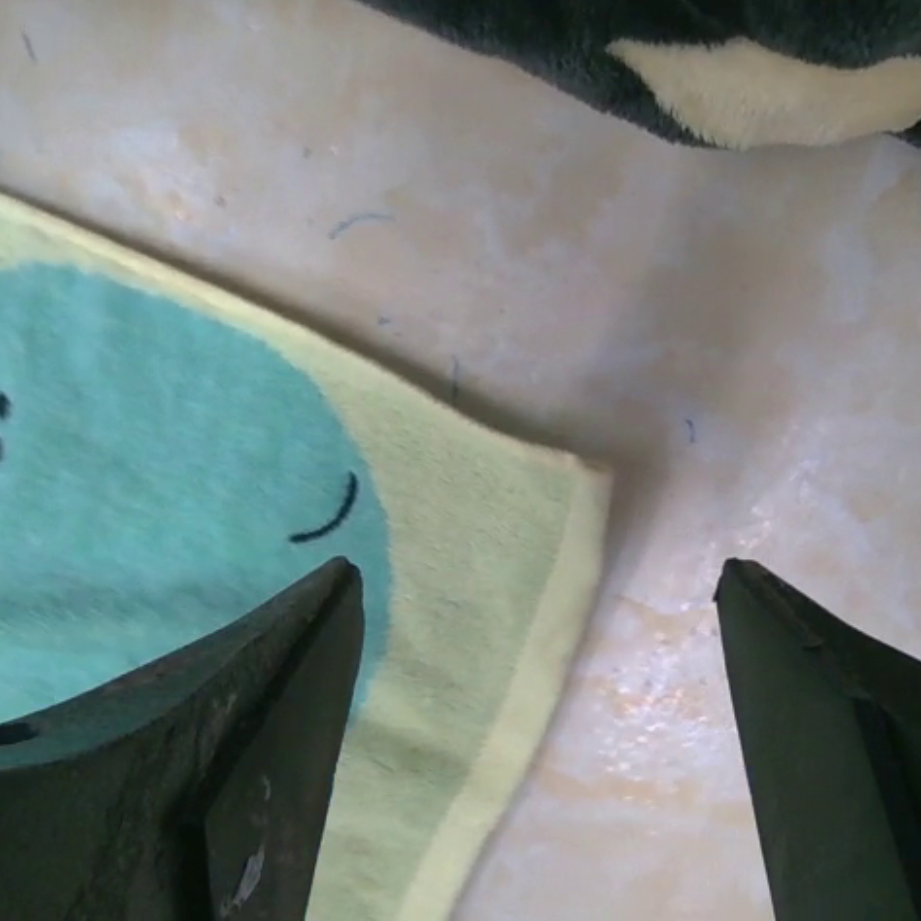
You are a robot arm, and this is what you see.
Input: Relative to the TCP, is the towel seen at column 67, row 453 off to the right?
Output: No
